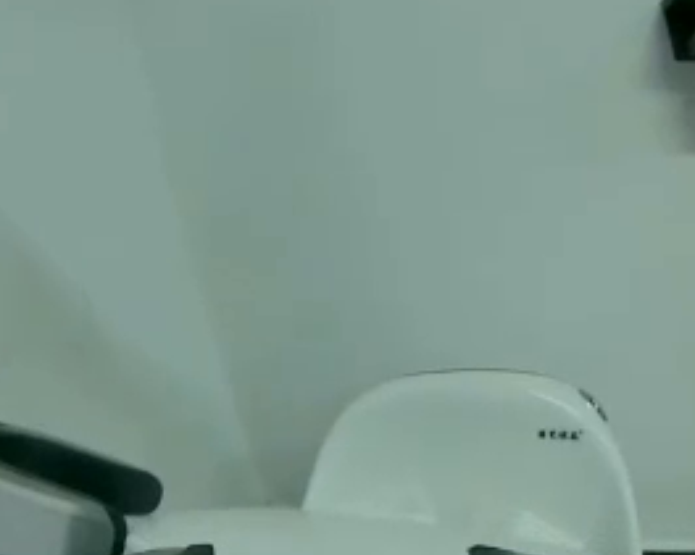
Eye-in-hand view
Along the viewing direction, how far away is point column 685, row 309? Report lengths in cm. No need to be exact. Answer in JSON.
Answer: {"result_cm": 54}
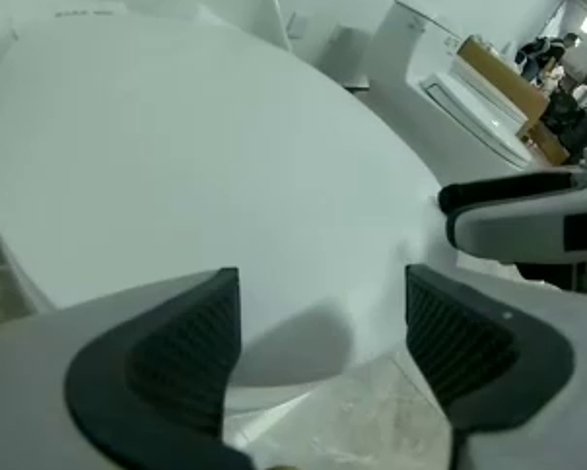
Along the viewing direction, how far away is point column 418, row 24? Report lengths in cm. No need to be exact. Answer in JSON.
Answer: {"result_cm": 73}
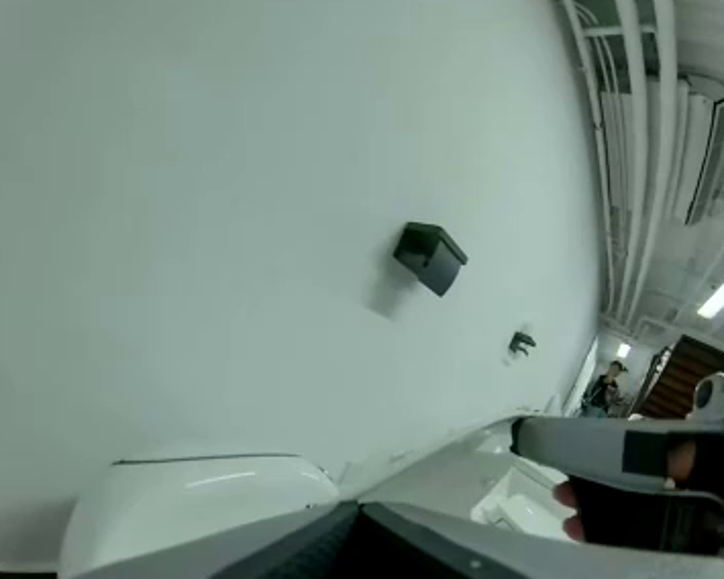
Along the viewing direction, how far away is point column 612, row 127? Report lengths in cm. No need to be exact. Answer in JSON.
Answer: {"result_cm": 160}
